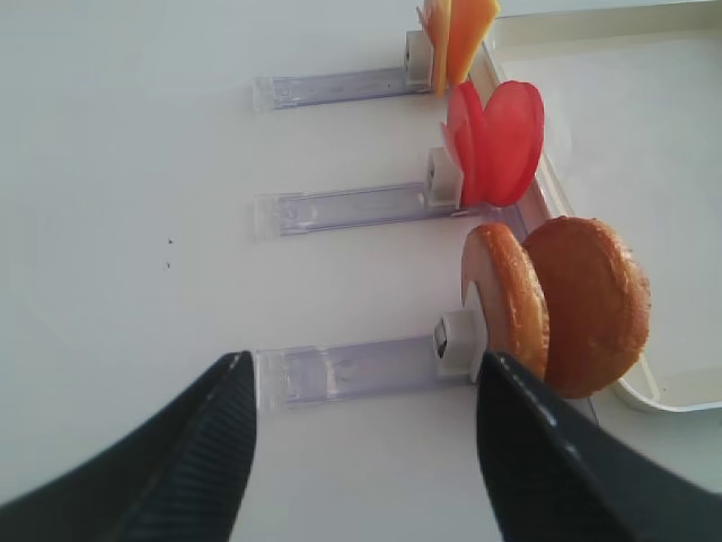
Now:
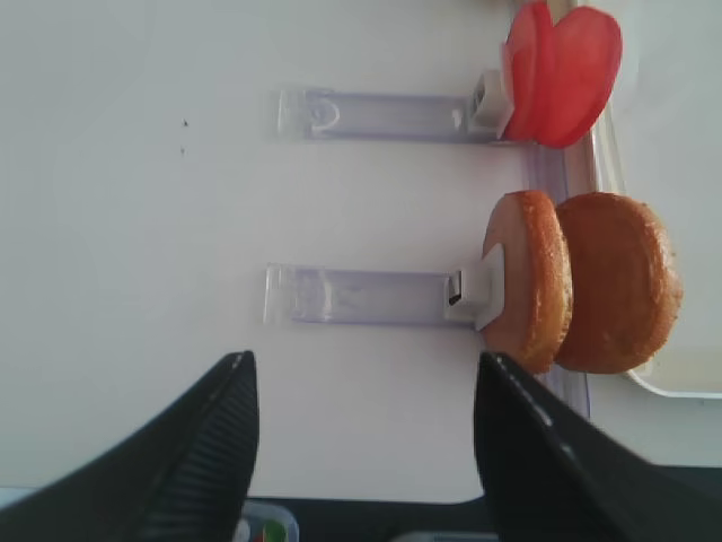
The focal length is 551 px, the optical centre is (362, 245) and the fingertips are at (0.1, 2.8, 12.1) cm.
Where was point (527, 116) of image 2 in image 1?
[475, 178]
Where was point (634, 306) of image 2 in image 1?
[607, 303]
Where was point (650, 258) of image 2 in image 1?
[608, 255]
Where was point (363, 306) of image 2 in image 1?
[357, 378]
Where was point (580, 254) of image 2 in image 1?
[549, 279]
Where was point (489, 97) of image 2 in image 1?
[439, 170]
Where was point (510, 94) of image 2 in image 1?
[457, 164]
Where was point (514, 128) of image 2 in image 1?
[468, 193]
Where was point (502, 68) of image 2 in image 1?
[446, 144]
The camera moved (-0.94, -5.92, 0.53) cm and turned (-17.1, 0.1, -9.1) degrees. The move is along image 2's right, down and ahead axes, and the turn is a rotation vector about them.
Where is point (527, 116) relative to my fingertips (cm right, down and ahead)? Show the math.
Match in image 1: (475, 178)
Lens distortion: small
With the camera's turn undone = (475, 178) rotated by (17.1, -0.1, 9.1) degrees = (507, 21)
Disparity in y = 21 − 116 = -95 px
Pixels from centre = 21 − 245 = -224 px
Depth = (focal length × move down − pixels from centre × move ahead) ÷ disparity = (551 × (-5.92) − (-224) × 0.53) ÷ (-95) = (-3261.92 − (-118.72)) ÷ (-95) = -3143.2 ÷ (-95) = 33.1 cm
Right of the camera = (x − centre x) × depth ÷ focal length = (527 − 362) × 33.1 ÷ 551 = 9.9 cm
Down from the camera = (y − centre y) × depth ÷ focal length = (116 − 245) × 33.1 ÷ 551 = -7.7 cm
From the fingertips = (right, down, depth) − fingertips = (9.9, -7.7, 33.1) − (0.1, 2.8, 12.1) = (9.8, -10.5, 21.0) cm
Between the fingers? no
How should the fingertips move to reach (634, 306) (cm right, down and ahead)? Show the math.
Match in image 1: (607, 303)
Lens distortion: small
With the camera's turn undone = (607, 303) rotated by (17.1, -0.1, 9.1) degrees = (607, 176)
Disparity in y = 176 − 306 = -130 px
Pixels from centre = 176 − 245 = -69 px
Depth = (focal length × move down − pixels from centre × move ahead) ÷ disparity = (551 × (-5.92) − (-69) × 0.53) ÷ (-130) = (-3261.92 − (-36.57)) ÷ (-130) = -3225.35 ÷ (-130) = 24.8 cm
Right of the camera = (x − centre x) × depth ÷ focal length = (634 − 362) × 24.8 ÷ 551 = 12.2 cm
Down from the camera = (y − centre y) × depth ÷ focal length = (306 − 245) × 24.8 ÷ 551 = 2.7 cm
From the fingertips = (right, down, depth) − fingertips = (12.2, 2.7, 24.8) − (0.1, 2.8, 12.1) = (12.1, -0.1, 12.7) cm
Between the fingers? no
